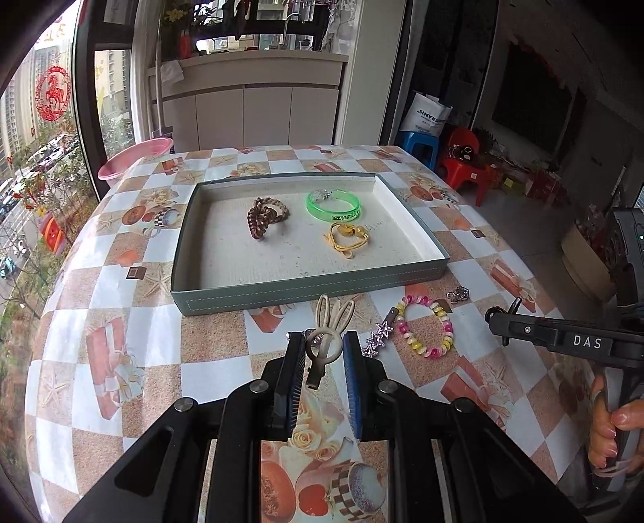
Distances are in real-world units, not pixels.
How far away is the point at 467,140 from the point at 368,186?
188.9 cm

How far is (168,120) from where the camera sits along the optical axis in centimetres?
103.9

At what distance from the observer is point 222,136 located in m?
1.26

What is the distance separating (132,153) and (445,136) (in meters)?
2.15

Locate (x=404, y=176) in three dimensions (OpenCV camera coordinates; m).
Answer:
(0.169, -0.210, 0.476)

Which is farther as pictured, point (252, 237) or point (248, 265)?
point (252, 237)

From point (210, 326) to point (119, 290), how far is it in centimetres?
12.6

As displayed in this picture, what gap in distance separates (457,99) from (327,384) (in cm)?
240.1

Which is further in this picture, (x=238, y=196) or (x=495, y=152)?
(x=495, y=152)

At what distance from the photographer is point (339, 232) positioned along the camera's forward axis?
0.30 metres

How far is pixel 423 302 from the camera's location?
250 millimetres

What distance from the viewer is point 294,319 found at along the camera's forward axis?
0.734 ft

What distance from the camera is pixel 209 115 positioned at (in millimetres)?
1125

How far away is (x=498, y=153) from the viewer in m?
2.14

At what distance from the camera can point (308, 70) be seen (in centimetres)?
106.8

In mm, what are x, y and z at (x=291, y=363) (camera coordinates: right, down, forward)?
(-13, 33, 89)

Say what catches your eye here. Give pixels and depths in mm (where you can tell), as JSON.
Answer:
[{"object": "brown spiral hair tie", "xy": [264, 215]}, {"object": "pink basin", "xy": [137, 156]}, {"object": "grey-green tray", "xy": [306, 290], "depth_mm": 224}, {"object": "beige rabbit-ear hair clip", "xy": [324, 342], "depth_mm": 124}, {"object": "green bangle", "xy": [333, 205]}, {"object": "yellow cord bracelet", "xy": [348, 237]}]

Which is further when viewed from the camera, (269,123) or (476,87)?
(476,87)
